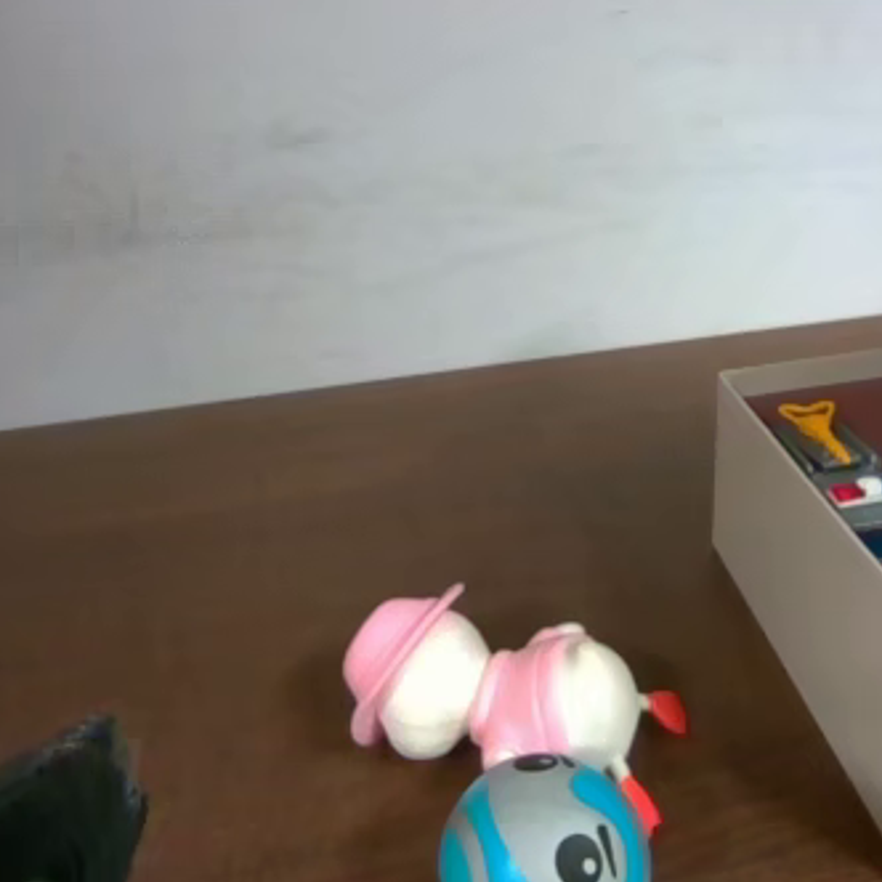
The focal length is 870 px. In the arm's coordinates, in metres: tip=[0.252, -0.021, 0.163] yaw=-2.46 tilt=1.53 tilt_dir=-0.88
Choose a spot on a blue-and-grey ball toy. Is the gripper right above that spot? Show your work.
Blue-and-grey ball toy: at (543, 851)
Where the gripper would land: below the image
Gap right in the image ≈ -0.010 m
Gap up in the image ≈ 0.075 m
Image right, in the arm's axes = (cos(yaw), sin(yaw)) = (cos(-2.46), sin(-2.46)) = (-0.777, -0.630)
Image up, in the arm's axes = (-sin(yaw), cos(yaw)) = (0.630, -0.777)
Move = gap right * image right + gap up * image up = -0.010 * (-0.777, -0.630) + 0.075 * (0.630, -0.777) = (0.055, -0.052) m
Goal = tip + move = (0.252, -0.021) + (0.055, -0.052) = (0.307, -0.073) m
Distance to move = sqrt(0.055^2 + (-0.052)^2) = 0.076 m
Lined up (within 0.02 m)? 0.076 >= 0.02, so no
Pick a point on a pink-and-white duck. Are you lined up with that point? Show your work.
Pink-and-white duck: at (498, 689)
Where the gripper would land: below the image
Gap right in the image ≈ -0.028 m
Gap up in the image ≈ 0.154 m
Image right, in the arm's axes = (cos(yaw), sin(yaw)) = (cos(-2.46), sin(-2.46)) = (-0.777, -0.630)
Image up, in the arm's axes = (-sin(yaw), cos(yaw)) = (0.630, -0.777)
Move = gap right * image right + gap up * image up = -0.028 * (-0.777, -0.630) + 0.154 * (0.630, -0.777) = (0.119, -0.102) m
Goal = tip + move = (0.252, -0.021) + (0.119, -0.102) = (0.371, -0.123) m
Distance to move = sqrt(0.119^2 + (-0.102)^2) = 0.157 m
Lined up (within 0.02 m)? 0.157 >= 0.02, so no
